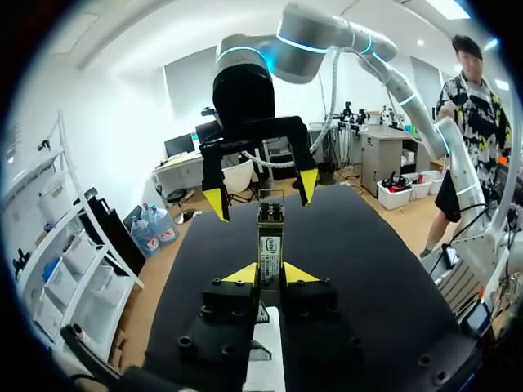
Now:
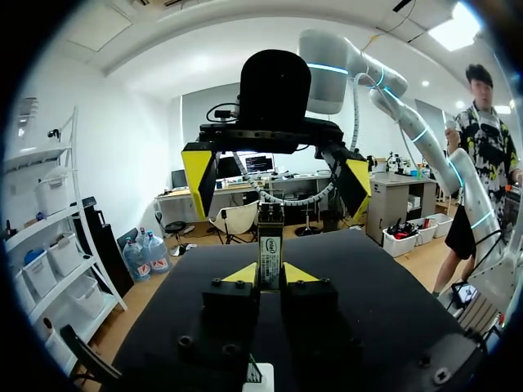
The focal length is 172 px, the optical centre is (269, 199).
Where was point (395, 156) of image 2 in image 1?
[389, 110]
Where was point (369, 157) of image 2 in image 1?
[361, 111]
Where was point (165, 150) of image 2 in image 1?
[155, 121]
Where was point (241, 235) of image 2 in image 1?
[241, 193]
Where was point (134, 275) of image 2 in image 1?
[145, 251]
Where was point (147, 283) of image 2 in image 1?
[158, 256]
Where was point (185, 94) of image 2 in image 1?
[167, 64]
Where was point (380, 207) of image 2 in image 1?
[374, 160]
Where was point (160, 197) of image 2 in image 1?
[157, 169]
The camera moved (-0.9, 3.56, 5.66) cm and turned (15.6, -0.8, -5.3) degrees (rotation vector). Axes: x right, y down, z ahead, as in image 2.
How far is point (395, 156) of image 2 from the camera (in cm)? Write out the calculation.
In image 1: (389, 110)
Lens distortion: too large to triangulate
Depth by eye ≈ 228.1 cm
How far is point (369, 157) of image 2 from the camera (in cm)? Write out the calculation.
In image 1: (361, 111)
Lens distortion: too large to triangulate
Depth by eye ≈ 185.2 cm
